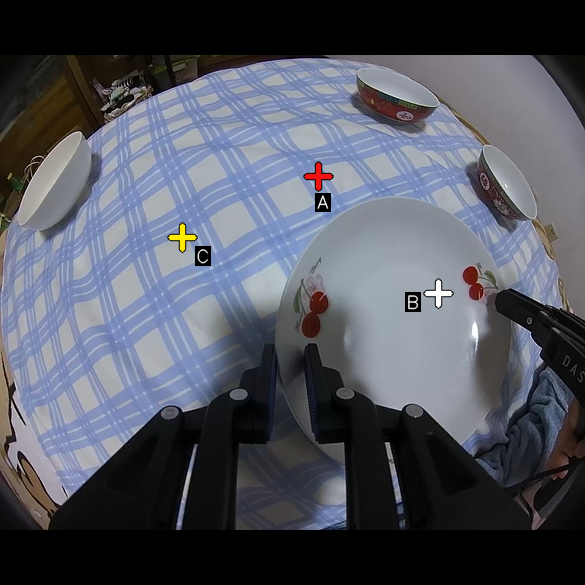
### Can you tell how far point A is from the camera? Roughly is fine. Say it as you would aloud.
seventeen centimetres

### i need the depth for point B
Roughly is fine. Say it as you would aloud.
fifteen centimetres

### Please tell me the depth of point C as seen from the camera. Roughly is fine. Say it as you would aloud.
fifteen centimetres

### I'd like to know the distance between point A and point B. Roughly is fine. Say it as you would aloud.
thirteen centimetres

